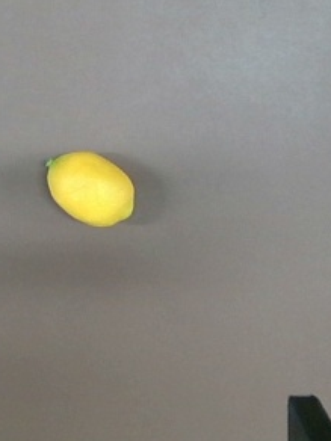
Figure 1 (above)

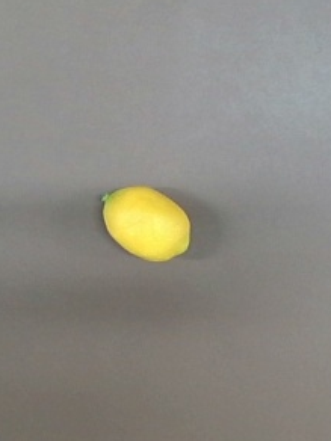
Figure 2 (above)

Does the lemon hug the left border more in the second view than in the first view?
No

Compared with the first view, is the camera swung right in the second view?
No

